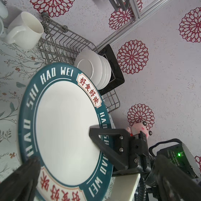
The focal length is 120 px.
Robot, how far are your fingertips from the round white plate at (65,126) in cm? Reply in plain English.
About 8.3 centimetres.
